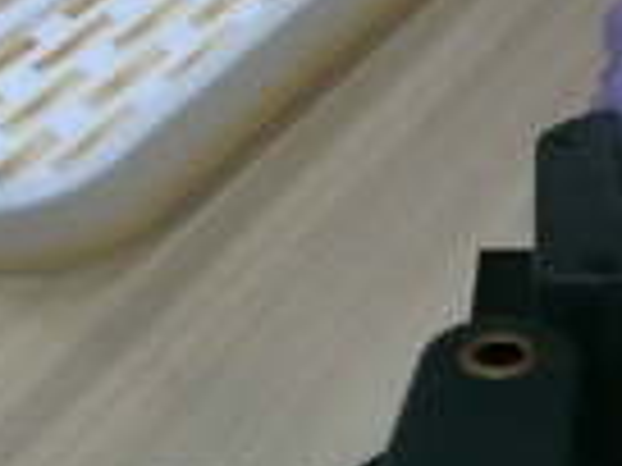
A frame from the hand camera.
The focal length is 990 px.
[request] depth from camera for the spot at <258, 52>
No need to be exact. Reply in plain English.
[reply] Around 23 cm.
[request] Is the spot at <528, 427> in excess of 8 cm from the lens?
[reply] no
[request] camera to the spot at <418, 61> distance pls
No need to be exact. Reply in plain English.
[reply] I'd estimate 25 cm.
